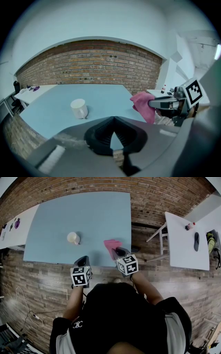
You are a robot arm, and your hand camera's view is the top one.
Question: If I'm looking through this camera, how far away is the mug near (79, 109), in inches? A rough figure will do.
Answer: approximately 9 inches

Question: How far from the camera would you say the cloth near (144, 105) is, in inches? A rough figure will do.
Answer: approximately 8 inches

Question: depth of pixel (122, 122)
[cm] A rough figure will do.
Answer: approximately 8 centimeters

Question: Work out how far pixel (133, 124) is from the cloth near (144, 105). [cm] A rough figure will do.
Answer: approximately 16 centimeters

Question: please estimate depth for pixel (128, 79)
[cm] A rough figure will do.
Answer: approximately 87 centimeters

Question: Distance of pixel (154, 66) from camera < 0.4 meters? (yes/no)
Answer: no

